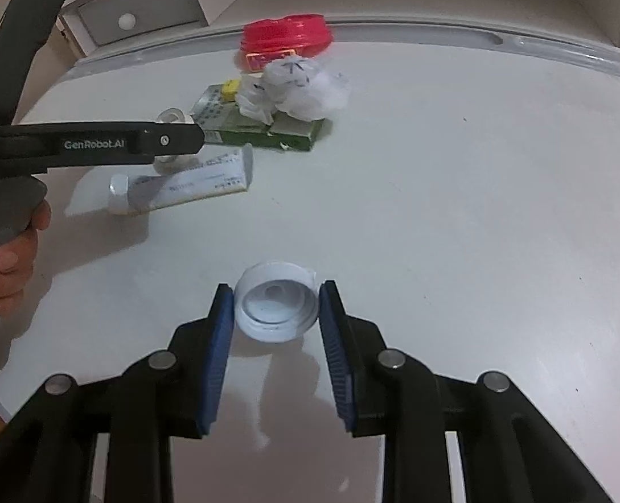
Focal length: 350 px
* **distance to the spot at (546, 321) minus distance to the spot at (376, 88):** -9.6 centimeters
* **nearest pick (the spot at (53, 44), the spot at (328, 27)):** the spot at (328, 27)
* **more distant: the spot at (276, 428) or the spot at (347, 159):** the spot at (347, 159)
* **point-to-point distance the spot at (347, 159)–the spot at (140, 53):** 35.6 centimeters
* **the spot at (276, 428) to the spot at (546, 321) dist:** 15.1 centimeters
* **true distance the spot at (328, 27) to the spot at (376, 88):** 11.6 centimeters
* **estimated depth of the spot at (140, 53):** 37.6 centimeters
